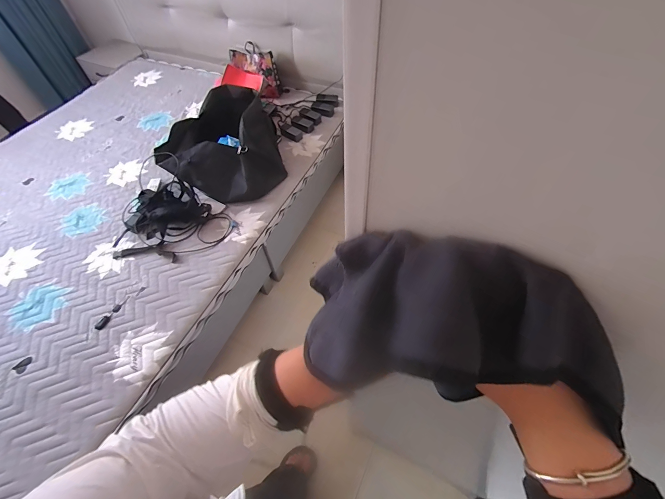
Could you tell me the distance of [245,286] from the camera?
1.38 meters

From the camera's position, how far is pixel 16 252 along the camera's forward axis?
4.345 ft

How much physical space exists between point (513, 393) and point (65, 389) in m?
1.30

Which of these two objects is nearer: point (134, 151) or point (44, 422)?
point (44, 422)

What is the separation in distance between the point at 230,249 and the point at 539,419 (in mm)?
1237

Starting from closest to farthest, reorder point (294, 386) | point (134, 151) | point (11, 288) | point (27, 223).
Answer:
point (294, 386) < point (11, 288) < point (27, 223) < point (134, 151)

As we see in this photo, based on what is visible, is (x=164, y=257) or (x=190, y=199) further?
(x=190, y=199)

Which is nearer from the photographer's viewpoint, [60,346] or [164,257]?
[60,346]

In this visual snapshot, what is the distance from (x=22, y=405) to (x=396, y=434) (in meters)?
1.41

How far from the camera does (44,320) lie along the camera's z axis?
1149 millimetres

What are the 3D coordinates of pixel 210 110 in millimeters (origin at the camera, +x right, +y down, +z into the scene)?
(-623, -708, 1614)

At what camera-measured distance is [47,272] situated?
49.33 inches

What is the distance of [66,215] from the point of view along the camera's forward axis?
1468 millimetres

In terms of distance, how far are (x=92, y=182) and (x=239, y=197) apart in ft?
2.64

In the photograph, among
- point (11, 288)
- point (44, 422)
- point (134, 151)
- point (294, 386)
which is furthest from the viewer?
point (134, 151)

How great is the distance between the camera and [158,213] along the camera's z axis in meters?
1.34

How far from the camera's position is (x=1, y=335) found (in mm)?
1116

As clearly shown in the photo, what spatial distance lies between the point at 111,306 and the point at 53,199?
78.5 cm

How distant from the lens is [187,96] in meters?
2.26

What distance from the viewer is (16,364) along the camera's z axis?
1.04m

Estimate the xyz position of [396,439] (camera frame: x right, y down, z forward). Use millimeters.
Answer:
(297, 891, 1484)

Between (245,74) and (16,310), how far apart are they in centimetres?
149.9

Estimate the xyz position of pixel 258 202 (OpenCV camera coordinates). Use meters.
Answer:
(-0.346, -0.218, 1.466)
